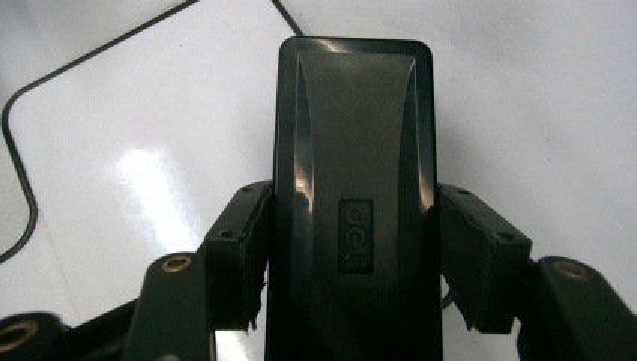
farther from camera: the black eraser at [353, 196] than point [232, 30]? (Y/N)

N

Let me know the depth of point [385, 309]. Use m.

0.077 metres

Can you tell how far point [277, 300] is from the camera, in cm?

7.9 centimetres

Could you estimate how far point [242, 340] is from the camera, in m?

0.132 metres

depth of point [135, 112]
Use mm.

173 millimetres

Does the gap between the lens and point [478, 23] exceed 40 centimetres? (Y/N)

N

